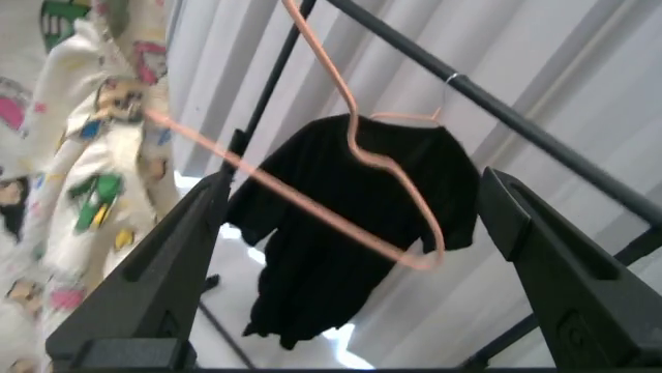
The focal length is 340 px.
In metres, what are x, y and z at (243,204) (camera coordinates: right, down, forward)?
(-0.161, 0.035, 0.626)

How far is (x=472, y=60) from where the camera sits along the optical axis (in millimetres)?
906

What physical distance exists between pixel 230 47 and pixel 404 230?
3.451 feet

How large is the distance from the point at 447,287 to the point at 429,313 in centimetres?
13.2

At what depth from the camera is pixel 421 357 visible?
1.25m

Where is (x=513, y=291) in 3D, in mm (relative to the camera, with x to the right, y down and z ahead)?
(564, 324, 1010)

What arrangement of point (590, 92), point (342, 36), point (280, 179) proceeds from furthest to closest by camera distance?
point (342, 36), point (590, 92), point (280, 179)

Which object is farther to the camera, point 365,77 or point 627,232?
point 365,77

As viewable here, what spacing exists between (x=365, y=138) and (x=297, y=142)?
12.0 cm

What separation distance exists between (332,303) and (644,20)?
0.94m

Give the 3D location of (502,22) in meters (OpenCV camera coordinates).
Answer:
(0.443, -0.419, 0.846)

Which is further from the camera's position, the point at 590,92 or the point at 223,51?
the point at 223,51

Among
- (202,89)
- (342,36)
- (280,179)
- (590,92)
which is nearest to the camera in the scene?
(280,179)

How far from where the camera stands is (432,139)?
2.005 ft

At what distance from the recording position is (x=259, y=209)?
64.0 centimetres

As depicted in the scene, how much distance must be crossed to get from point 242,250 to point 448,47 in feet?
3.68

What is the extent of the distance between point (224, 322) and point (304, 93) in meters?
0.90

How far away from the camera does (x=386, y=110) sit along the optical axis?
1.11 meters

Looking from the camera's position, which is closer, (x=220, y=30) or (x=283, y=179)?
(x=283, y=179)

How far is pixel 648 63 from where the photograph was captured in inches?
28.41

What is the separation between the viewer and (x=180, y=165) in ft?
5.43

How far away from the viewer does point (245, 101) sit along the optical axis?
1.40 meters

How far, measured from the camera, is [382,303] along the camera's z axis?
1297 millimetres
